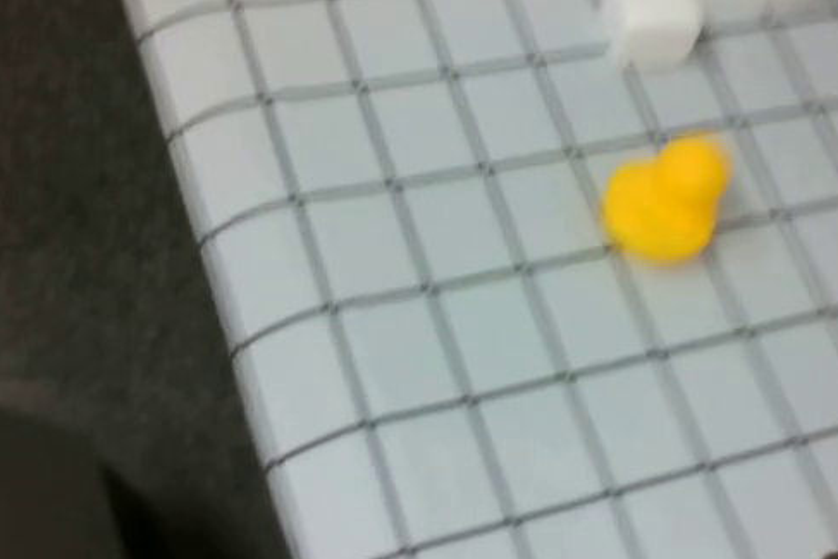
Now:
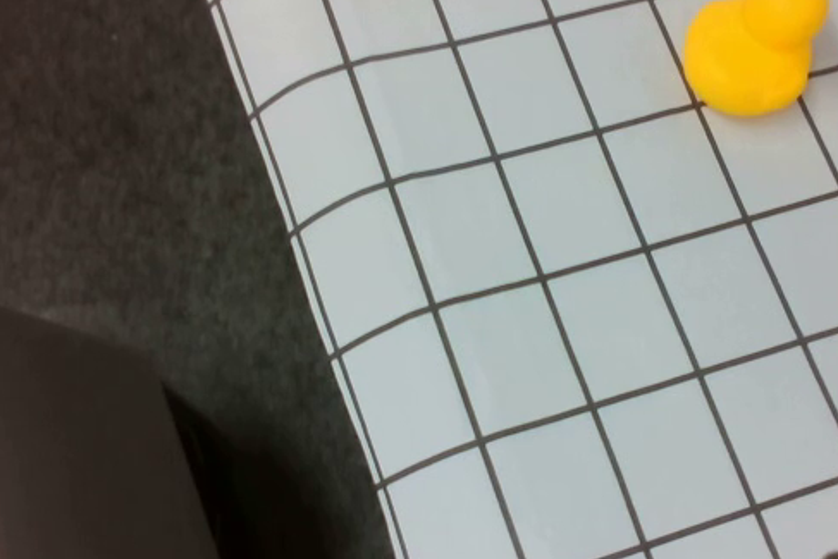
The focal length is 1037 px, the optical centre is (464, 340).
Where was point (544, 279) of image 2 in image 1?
[474, 400]
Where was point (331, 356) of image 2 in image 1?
[269, 465]
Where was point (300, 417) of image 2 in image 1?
[235, 501]
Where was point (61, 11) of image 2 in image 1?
[20, 94]
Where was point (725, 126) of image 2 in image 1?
[640, 270]
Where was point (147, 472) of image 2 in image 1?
[78, 554]
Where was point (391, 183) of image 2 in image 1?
[332, 309]
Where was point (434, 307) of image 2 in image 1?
[371, 423]
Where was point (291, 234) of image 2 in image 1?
[242, 355]
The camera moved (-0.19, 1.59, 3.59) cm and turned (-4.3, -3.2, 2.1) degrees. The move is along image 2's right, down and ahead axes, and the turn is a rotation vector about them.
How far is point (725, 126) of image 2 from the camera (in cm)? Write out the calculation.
Match in image 1: (640, 270)
Lens distortion: small
Corrected for the turn = (640, 270) rotated by (4.3, 3.2, -2.1) degrees = (698, 182)
Shift in y = 182 - 126 = 56 px
Pixels from centre = 182 - 340 = -158 px
Depth = (focal length × move down - pixels from centre × move ahead) / shift = (1037 × 1.59 - (-158) × 3.59) / 56 = (1648.83 - (-567.22)) / 56 = 2216.05 / 56 = 39.6 cm
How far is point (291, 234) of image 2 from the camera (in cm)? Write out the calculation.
Match in image 1: (242, 355)
Lens distortion: small
Corrected for the turn = (242, 355) rotated by (4.3, 3.2, -2.1) degrees = (301, 284)
Shift in y = 284 - 234 = 50 px
Pixels from centre = 284 - 340 = -56 px
Depth = (focal length × move down - pixels from centre × move ahead) / shift = (1037 × 1.59 - (-56) × 3.59) / 50 = (1648.83 - (-201.04)) / 50 = 1849.87 / 50 = 37.0 cm
